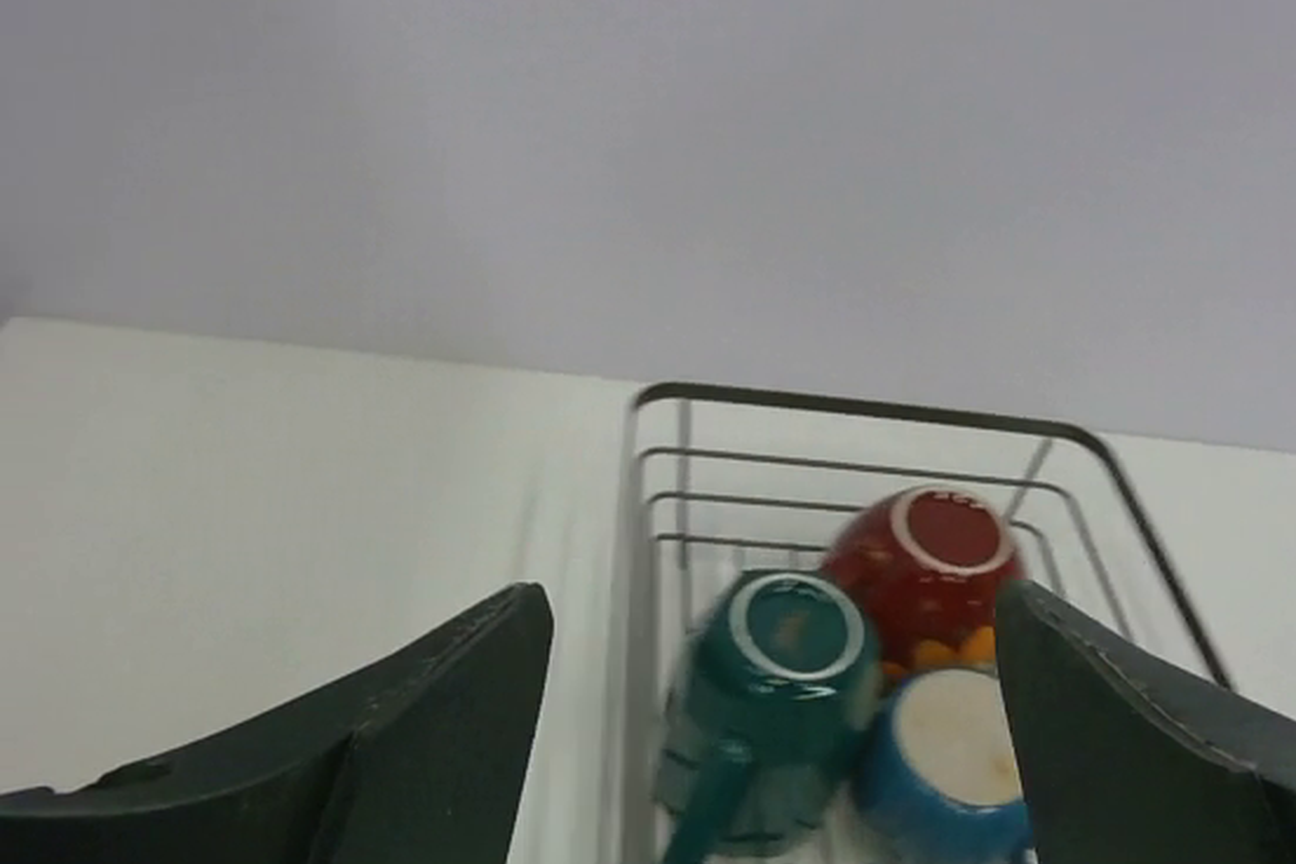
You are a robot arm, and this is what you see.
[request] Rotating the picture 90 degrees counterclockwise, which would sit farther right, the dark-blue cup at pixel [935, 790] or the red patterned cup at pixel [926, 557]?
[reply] The dark-blue cup.
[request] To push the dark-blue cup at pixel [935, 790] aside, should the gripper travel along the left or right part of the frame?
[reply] Right.
